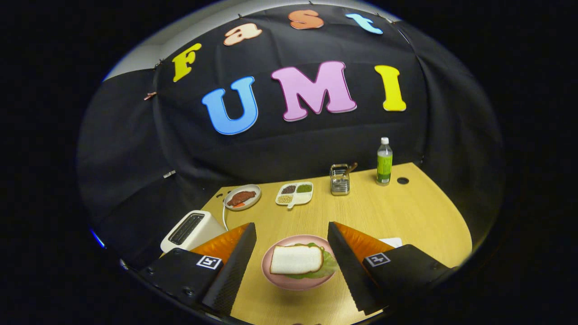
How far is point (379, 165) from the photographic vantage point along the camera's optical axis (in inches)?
20.23

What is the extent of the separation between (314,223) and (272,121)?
1.768ft

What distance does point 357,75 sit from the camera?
50.3 centimetres

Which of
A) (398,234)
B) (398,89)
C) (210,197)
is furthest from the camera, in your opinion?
(210,197)

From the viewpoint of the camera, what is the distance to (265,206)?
2.004 feet

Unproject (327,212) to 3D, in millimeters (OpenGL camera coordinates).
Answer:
(119, -178, -488)

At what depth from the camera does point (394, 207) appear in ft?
1.321

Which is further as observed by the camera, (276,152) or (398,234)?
(276,152)

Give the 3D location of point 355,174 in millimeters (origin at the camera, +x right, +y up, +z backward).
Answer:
(301, -32, -680)

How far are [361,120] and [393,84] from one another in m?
0.309

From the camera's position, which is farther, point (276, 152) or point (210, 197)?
point (210, 197)

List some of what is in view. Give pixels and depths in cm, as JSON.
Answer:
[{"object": "wooden table", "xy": [406, 212], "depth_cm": 36.3}, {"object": "white toaster", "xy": [192, 230], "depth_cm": 28.8}, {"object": "leafy greens", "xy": [327, 266], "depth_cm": 27.4}, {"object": "green bottle", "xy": [384, 161], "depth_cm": 48.5}, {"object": "grey dish", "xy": [243, 197], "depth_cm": 68.6}, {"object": "small metal rack", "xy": [340, 179], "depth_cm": 58.0}]

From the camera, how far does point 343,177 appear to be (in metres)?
0.580

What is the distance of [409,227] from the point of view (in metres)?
0.304

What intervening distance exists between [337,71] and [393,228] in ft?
2.396

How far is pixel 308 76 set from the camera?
0.540 meters

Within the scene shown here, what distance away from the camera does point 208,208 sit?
68.1cm

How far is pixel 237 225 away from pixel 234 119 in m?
0.576
